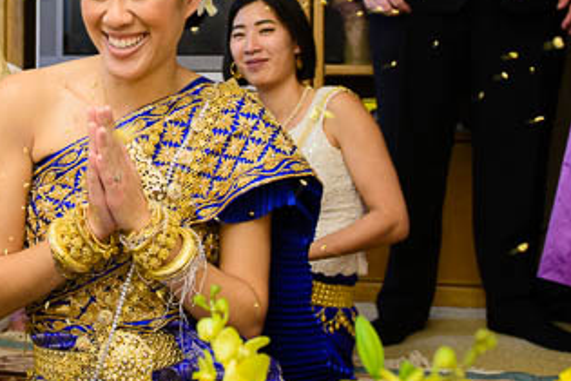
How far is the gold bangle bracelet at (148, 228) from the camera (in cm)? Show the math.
Endpoints: (163, 204), (128, 252)
Actual span ≈ 7.9 cm
Apparent span = √((163 − 128)² + (252 − 204)²) = 59 px
Focal length ≈ 1060 px
Depth = focal length × actual span ÷ apparent span = 1060 × 7.9 ÷ 59 = 141.9 cm
